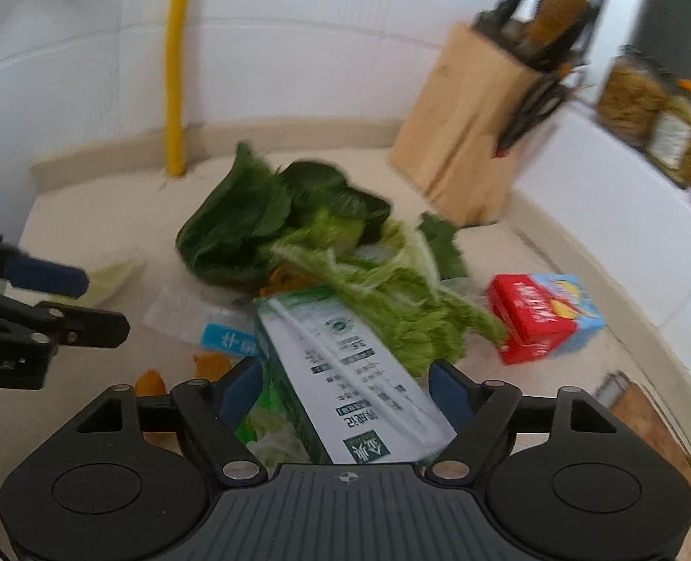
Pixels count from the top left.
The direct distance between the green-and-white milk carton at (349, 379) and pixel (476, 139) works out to 11.5 in.
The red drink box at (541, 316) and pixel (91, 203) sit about 17.4 in from each other.
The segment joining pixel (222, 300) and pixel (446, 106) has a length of 12.1 in.
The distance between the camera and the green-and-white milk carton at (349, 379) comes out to 6.2 in.
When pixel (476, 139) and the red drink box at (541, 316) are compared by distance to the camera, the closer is the red drink box at (541, 316).
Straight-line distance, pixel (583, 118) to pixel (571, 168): 2.5 in.
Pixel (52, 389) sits 6.6 in from the camera.
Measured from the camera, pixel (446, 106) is 13.8 in away.
